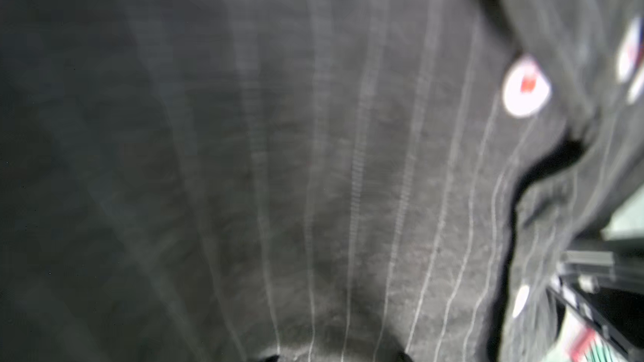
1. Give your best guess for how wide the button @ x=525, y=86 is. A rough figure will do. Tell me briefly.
About 14 millimetres.
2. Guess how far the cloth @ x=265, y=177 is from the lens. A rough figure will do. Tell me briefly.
66 millimetres from the camera.
